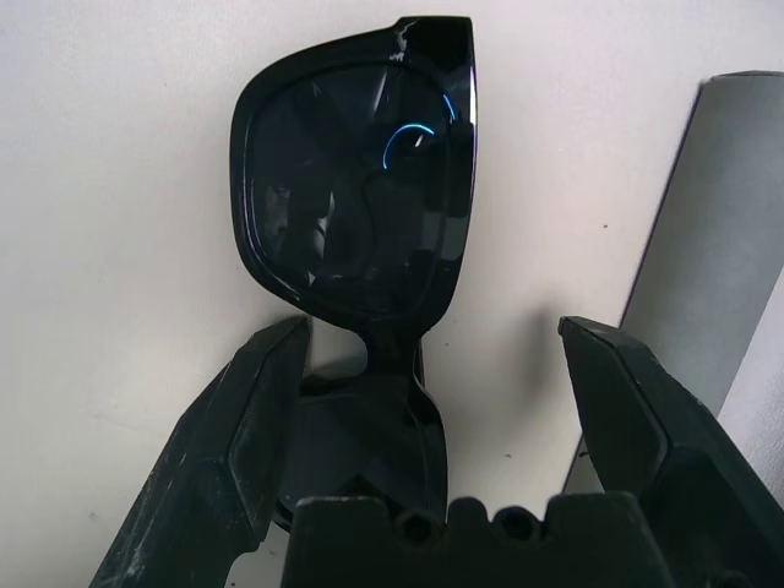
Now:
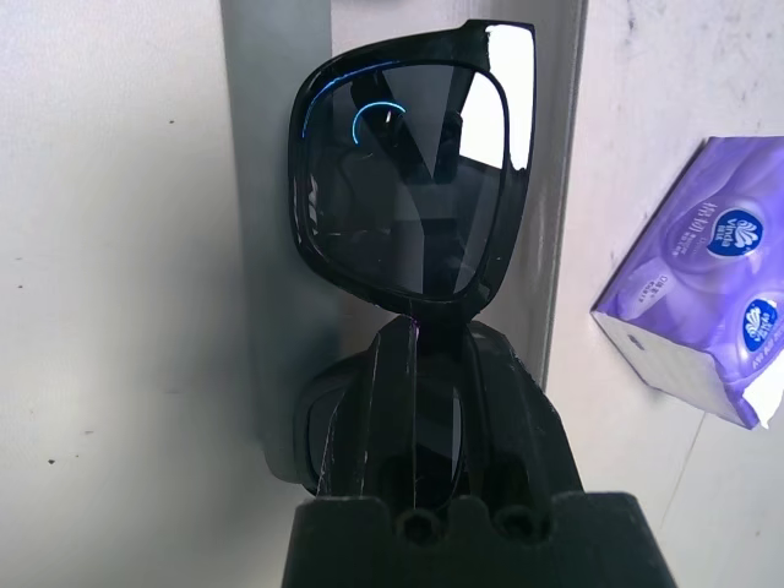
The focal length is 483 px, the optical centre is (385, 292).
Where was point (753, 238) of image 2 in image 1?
out of view
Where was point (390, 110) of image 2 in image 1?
moved
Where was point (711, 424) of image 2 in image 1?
out of view
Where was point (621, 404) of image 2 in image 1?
out of view
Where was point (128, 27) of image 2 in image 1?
[616, 145]
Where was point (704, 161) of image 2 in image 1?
out of view
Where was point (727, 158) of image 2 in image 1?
out of view
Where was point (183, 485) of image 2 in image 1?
hidden
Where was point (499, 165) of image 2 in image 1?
moved
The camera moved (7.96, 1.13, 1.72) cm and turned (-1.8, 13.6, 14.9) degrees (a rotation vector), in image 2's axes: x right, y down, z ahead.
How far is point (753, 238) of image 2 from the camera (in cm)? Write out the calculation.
Same point in image 1: out of view, so can't triangulate
Depth ≈ 21.1 cm
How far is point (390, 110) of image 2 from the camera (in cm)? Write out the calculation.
Same point in image 1: it moved, so can't triangulate
Depth ≈ 10.2 cm
